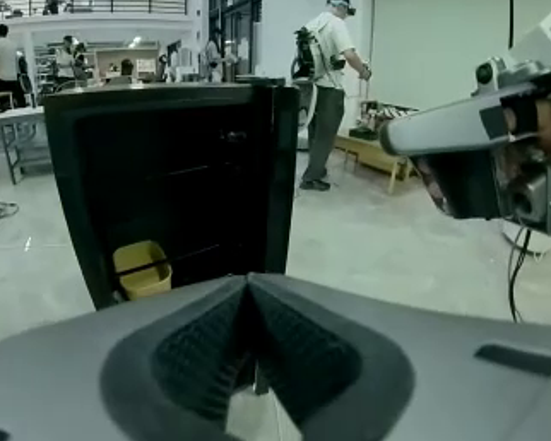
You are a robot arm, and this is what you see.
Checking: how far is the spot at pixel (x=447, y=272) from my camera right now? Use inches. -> About 62.8 inches from the camera.
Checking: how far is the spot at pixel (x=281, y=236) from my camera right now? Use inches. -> About 22.6 inches from the camera.
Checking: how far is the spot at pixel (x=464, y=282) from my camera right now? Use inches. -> About 59.4 inches from the camera.
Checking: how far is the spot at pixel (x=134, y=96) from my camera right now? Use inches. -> About 11.7 inches from the camera.
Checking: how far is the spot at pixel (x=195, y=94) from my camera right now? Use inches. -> About 13.9 inches from the camera.
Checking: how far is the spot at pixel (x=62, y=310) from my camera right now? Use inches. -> About 43.2 inches from the camera.
